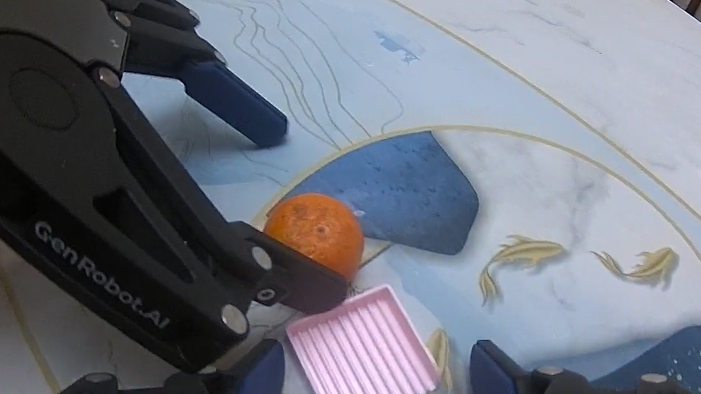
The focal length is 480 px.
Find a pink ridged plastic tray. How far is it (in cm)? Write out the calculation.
Pixel: (364, 357)
Edge pixels: (310, 383), (415, 331)
Apparent span = sqrt((415 - 310)^2 + (383 - 331)^2) = 117 px
Actual span: about 4.3 cm
Distance from the camera = focal length * actual span / apparent span = 480 * 4.3 / 117 = 17.6 cm
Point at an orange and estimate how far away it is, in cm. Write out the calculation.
Pixel: (318, 226)
Edge pixels: (278, 203), (362, 251)
Apparent span = sqrt((362 - 278)^2 + (251 - 203)^2) = 97 px
Actual span: about 3.5 cm
Distance from the camera = focal length * actual span / apparent span = 480 * 3.5 / 97 = 17.3 cm
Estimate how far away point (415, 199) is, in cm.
21.7
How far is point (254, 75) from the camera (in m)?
0.25
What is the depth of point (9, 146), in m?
0.07
